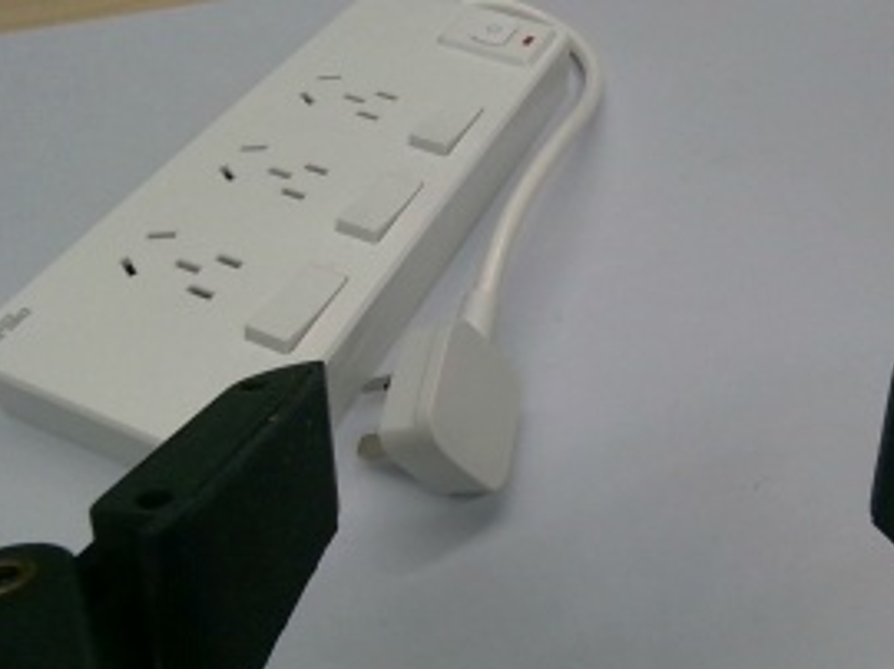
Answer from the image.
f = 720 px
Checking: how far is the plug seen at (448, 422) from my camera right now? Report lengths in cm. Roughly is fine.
17 centimeters.

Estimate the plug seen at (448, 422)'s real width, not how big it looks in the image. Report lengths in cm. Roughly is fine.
4 centimeters.

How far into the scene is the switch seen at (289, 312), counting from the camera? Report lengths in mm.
187 millimeters.

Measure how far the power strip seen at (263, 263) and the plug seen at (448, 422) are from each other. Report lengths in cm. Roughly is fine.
8 centimeters.

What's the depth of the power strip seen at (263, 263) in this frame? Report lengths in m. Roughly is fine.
0.20 meters.

